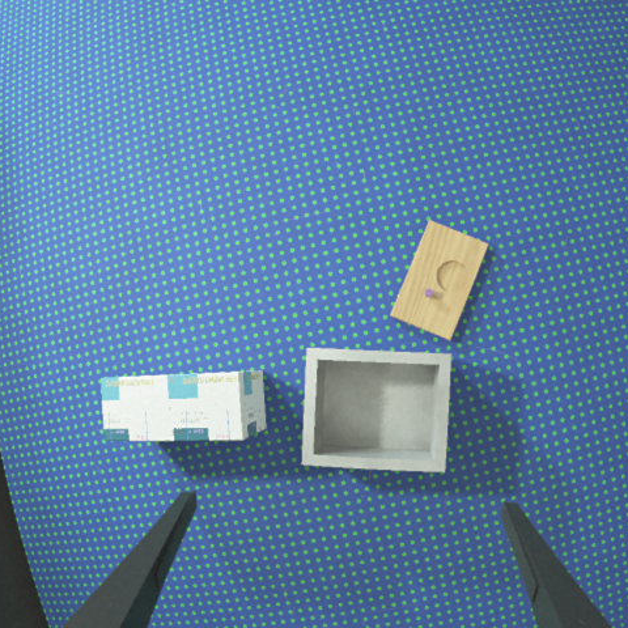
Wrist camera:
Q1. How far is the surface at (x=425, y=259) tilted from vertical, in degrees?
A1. About 90 degrees

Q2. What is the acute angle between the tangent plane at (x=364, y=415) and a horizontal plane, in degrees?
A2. About 0 degrees

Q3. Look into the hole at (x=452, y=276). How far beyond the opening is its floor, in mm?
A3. About 4mm

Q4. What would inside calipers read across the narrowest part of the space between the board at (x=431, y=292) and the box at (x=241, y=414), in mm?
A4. About 125mm

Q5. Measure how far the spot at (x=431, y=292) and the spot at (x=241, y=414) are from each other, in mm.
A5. About 190mm

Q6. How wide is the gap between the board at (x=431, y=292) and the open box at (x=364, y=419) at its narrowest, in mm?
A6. About 13mm

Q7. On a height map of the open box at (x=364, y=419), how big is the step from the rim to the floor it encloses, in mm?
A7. About 56mm

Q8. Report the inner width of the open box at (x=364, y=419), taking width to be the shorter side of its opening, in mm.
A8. About 75mm

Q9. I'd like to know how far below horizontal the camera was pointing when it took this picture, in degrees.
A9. About 81 degrees

